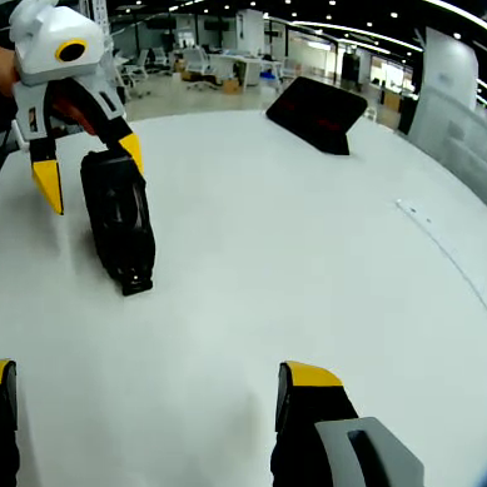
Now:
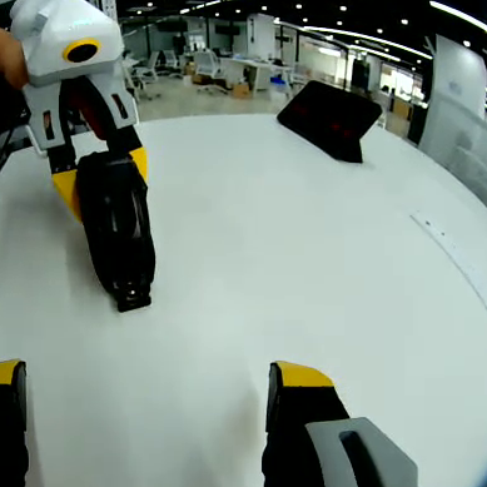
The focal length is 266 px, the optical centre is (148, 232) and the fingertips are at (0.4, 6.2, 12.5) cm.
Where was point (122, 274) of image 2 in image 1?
[125, 261]
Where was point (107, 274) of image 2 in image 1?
[111, 261]
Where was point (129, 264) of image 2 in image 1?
[132, 251]
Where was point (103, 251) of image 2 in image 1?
[107, 239]
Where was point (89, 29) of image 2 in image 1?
[78, 31]
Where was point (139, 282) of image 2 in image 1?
[141, 267]
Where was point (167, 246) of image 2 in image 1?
[165, 236]
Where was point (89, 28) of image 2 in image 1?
[78, 30]
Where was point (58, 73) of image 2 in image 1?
[49, 72]
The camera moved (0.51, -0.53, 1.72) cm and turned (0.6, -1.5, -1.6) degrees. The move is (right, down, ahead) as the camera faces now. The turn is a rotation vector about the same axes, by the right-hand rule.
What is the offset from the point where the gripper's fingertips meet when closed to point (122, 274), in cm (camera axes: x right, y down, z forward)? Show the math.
In image 1: (125, 261)
Lens distortion: small
With the camera's turn undone = (125, 261) rotated by (-0.6, 1.5, 1.6) degrees = (131, 263)
Disparity in y = 263 - 274 = -11 px
Pixels from centre = 263 - 232 = 31 px
Depth = (focal length × move down - pixels from centre × move ahead) / disparity = (266 × (-0.53) - 31 × 1.72) / (-11) = (-140.98 - 53.32) / (-11) = -194.3 / (-11) = 17.7 cm
Right of the camera = (x - centre x) × depth / focal length = (122 - 148) × 17.7 / 266 = -1.7 cm
Down from the camera = (y - centre y) × depth / focal length = (274 - 232) × 17.7 / 266 = 2.8 cm
From the fingertips = (right, down, depth) - fingertips = (-1.7, 2.8, 17.7) - (0.4, 6.2, 12.5) = (-2.1, -3.4, 5.2) cm
Between the fingers? no
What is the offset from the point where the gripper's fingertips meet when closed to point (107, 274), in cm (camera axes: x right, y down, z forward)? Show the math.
In image 1: (111, 261)
Lens distortion: small
With the camera's turn undone = (111, 261) rotated by (-0.6, 1.5, 1.6) degrees = (117, 263)
Disparity in y = 263 - 274 = -11 px
Pixels from centre = 263 - 232 = 31 px
Depth = (focal length × move down - pixels from centre × move ahead) / disparity = (266 × (-0.53) - 31 × 1.72) / (-11) = (-140.98 - 53.32) / (-11) = -194.3 / (-11) = 17.7 cm
Right of the camera ≈ -2.8 cm
Down from the camera ≈ 2.9 cm
From the fingertips = (right, down, depth) - fingertips = (-2.8, 2.9, 17.7) - (0.4, 6.2, 12.5) = (-3.2, -3.3, 5.2) cm
Between the fingers? no
